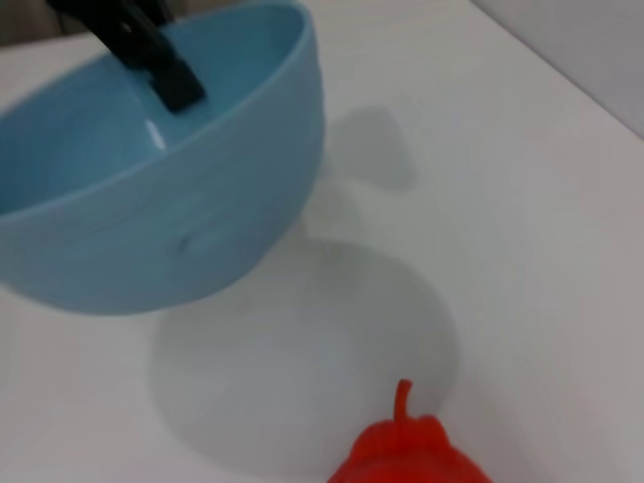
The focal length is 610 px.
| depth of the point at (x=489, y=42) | 517 mm. |
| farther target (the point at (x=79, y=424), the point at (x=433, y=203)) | The point at (x=433, y=203). |
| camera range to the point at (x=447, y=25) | 539 mm. |
